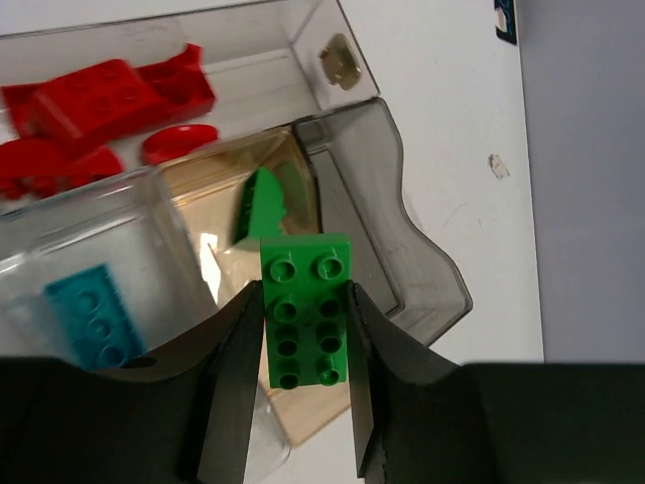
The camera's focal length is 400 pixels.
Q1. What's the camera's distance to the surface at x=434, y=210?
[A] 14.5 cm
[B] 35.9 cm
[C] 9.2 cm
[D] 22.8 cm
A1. [B]

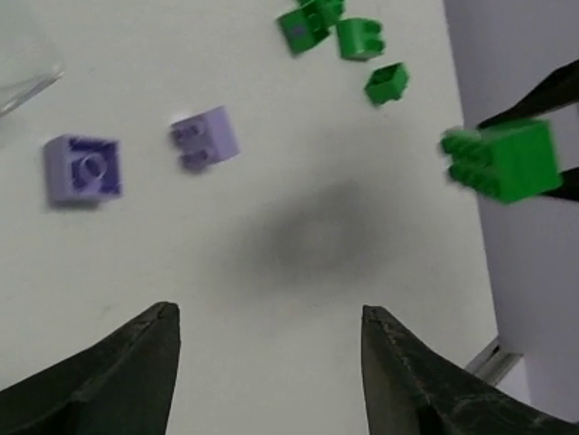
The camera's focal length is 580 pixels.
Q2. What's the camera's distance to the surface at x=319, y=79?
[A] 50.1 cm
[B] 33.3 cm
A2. [A]

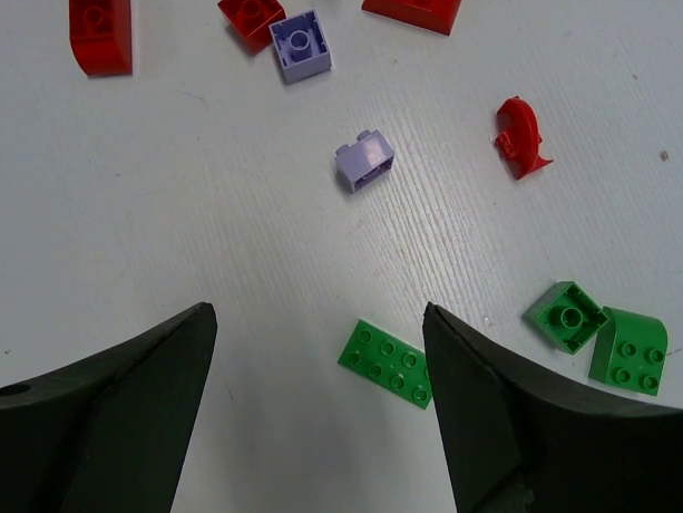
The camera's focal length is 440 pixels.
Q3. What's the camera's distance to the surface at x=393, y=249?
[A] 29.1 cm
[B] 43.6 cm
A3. [A]

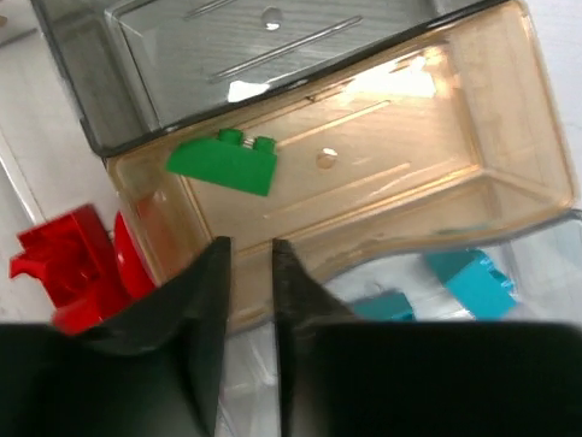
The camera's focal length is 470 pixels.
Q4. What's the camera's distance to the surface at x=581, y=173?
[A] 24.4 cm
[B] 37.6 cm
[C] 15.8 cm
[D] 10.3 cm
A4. [A]

